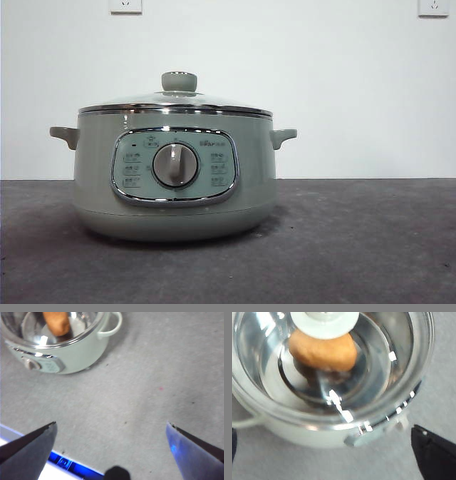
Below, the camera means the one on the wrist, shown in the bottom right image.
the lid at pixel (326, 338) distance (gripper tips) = 0.15 m.
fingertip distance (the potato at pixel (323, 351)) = 0.19 m.
